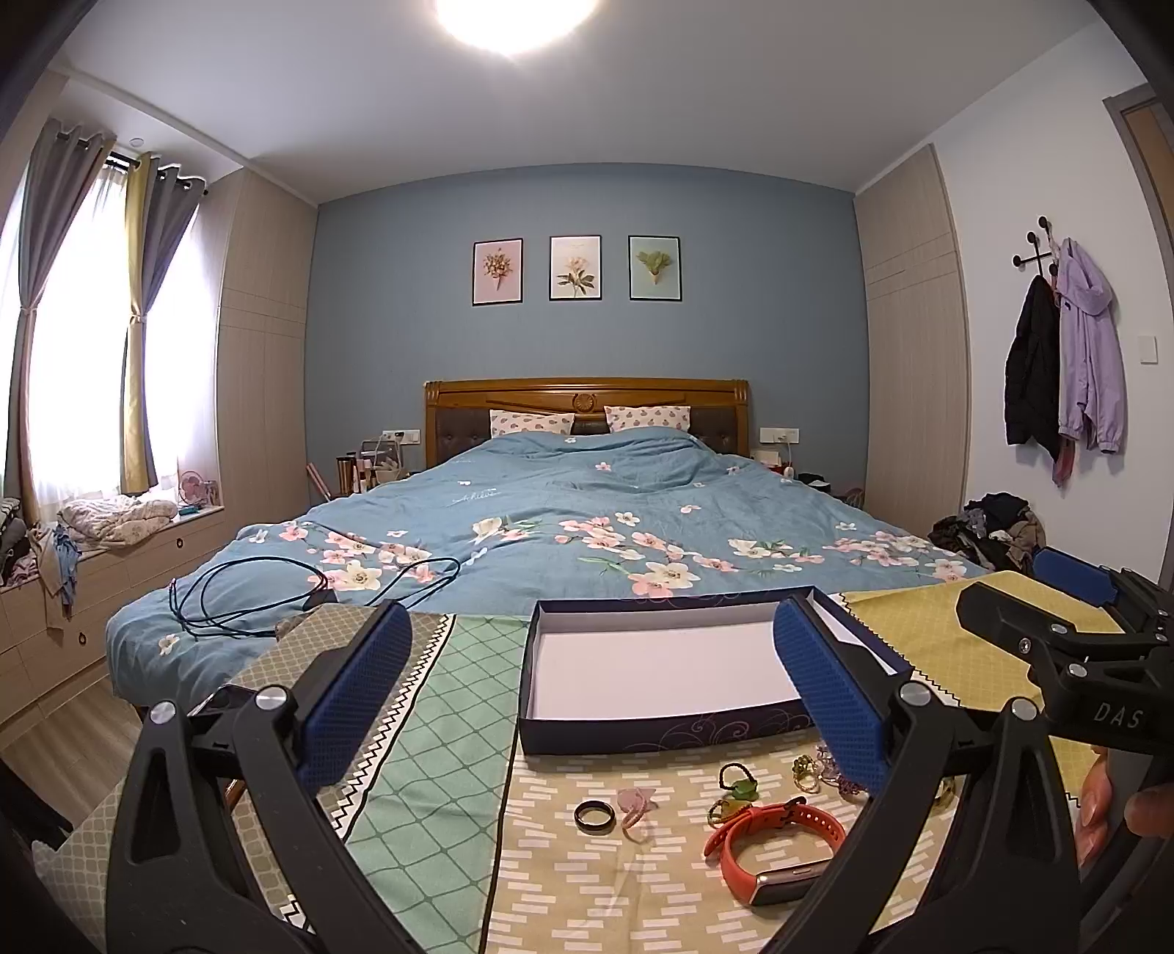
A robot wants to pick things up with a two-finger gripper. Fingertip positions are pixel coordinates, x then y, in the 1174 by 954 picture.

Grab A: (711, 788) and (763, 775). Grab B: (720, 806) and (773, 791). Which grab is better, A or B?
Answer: A

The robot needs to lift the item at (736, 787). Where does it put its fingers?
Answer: [[709, 790], [763, 773]]

